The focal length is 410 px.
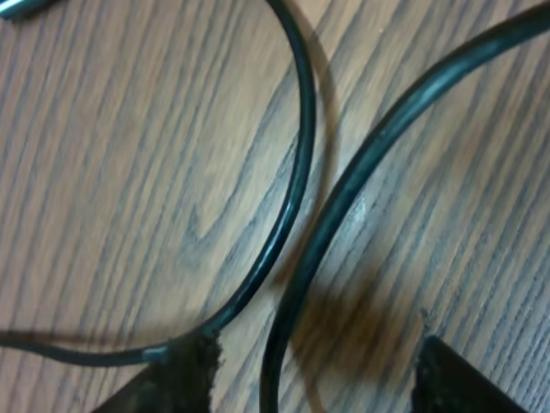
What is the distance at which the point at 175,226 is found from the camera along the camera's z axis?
149 mm

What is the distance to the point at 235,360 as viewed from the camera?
0.14m

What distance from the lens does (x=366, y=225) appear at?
125mm

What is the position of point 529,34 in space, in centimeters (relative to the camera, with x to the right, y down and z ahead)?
(7.0, -4.8, 10.6)

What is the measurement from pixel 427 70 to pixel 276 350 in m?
0.10

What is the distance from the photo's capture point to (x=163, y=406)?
0.07 m

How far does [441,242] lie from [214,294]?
77 millimetres

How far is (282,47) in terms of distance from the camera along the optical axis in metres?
0.13

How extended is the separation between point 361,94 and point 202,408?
95mm

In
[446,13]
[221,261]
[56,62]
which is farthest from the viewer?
[56,62]

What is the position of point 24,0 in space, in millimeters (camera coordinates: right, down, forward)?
(-93, -77, 164)

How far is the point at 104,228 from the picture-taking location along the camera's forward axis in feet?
0.52

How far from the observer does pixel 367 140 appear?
12.2cm

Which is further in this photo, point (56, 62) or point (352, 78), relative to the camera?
point (56, 62)

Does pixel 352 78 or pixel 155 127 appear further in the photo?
pixel 155 127

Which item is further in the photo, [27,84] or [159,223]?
[27,84]

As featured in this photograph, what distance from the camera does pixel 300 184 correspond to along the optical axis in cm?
12.9

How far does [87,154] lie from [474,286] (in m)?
0.14

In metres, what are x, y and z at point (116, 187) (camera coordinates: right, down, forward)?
(-0.057, -0.007, 0.157)

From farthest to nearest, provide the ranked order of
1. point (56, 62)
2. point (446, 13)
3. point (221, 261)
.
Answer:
point (56, 62) → point (221, 261) → point (446, 13)

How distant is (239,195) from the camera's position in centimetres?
14.0

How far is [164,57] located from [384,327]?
117mm

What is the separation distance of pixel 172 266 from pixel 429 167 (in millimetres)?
93
